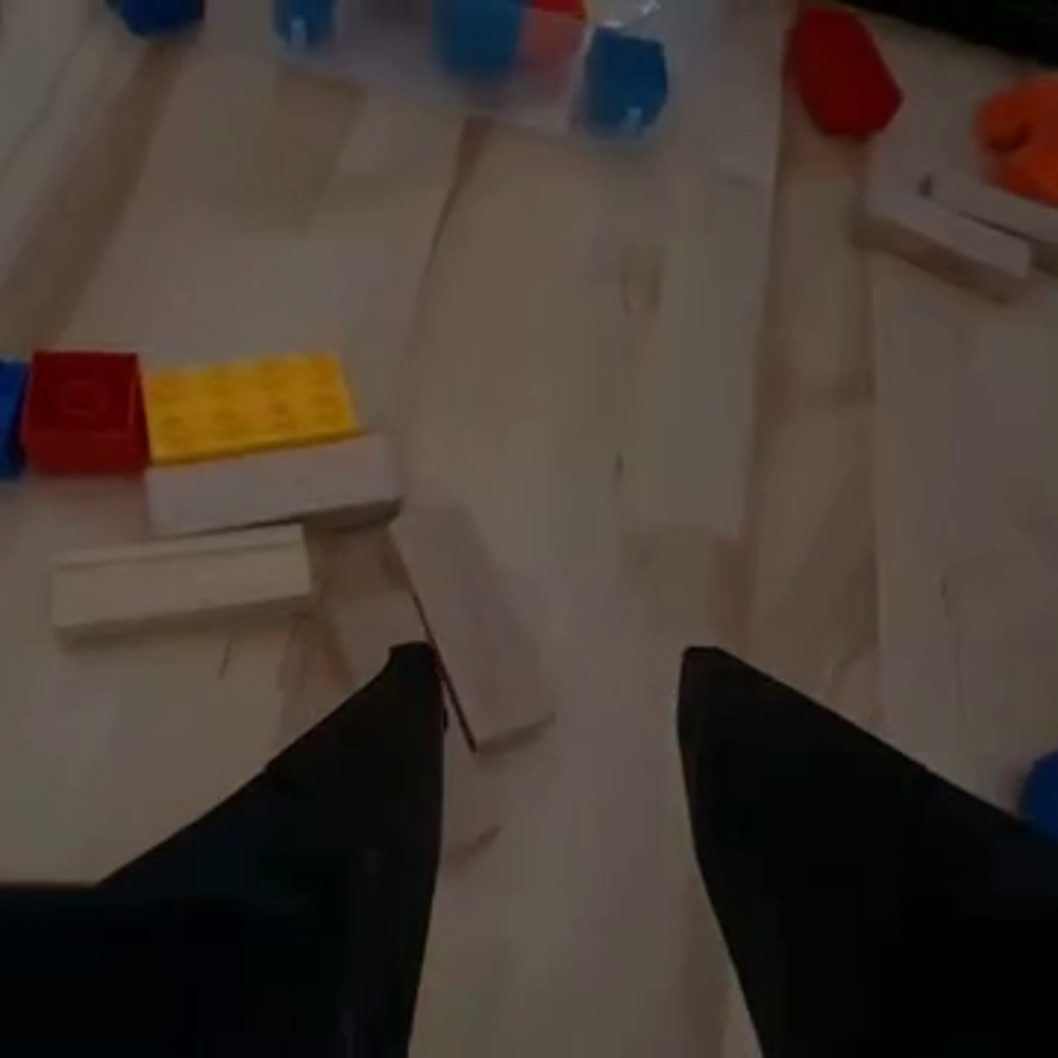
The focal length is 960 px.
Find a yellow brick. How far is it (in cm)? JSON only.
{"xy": [233, 409], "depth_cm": 29.8}
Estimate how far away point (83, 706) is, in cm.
26.7
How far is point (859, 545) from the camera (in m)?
0.340
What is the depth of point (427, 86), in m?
0.419
